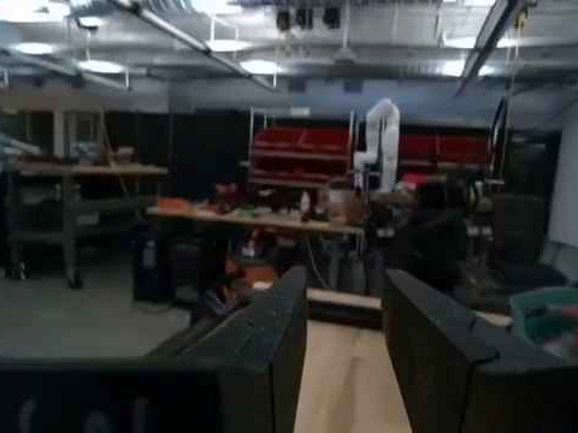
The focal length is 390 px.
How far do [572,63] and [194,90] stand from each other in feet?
14.84

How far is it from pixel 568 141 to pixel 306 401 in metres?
4.94

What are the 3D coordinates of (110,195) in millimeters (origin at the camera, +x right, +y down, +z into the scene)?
(-1746, -205, 3933)

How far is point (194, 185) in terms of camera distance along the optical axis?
453.1 centimetres

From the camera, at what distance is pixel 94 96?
5.23 m

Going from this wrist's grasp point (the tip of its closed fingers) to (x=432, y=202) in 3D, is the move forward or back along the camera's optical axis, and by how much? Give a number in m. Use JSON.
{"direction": "forward", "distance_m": 0.473}

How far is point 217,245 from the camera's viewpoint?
321.5cm

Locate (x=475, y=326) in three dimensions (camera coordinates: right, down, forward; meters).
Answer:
(0.033, 0.020, 0.067)

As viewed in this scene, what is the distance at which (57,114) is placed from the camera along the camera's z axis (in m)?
5.10

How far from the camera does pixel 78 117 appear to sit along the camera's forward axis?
5091 mm

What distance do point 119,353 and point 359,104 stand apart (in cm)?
388.1

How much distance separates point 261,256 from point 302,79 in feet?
9.86

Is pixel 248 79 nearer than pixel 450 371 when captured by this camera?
No

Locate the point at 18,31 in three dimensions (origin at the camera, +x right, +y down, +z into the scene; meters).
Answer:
(-3.134, -2.149, 4.725)

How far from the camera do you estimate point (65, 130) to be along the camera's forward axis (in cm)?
507.7

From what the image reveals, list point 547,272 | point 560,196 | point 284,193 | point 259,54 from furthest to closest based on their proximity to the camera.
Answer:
point 259,54 > point 560,196 > point 284,193 > point 547,272

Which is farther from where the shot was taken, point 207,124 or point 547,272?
point 207,124

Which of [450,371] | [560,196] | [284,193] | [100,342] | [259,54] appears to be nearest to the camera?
[450,371]

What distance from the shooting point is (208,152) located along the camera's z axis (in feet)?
14.97

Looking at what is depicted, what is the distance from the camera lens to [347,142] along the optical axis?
3777 mm

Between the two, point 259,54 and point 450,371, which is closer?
point 450,371

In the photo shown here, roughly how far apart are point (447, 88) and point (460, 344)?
16.930ft

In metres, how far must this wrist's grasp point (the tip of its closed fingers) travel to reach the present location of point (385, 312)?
0.01

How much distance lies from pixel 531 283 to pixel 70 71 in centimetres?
563.8

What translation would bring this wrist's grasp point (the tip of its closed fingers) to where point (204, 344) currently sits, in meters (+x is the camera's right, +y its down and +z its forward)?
(-0.031, 0.001, -0.043)

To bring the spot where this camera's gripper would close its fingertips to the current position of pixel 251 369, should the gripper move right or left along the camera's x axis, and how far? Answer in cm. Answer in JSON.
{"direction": "left", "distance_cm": 2.3}

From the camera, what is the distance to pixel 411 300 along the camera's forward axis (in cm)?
8.1
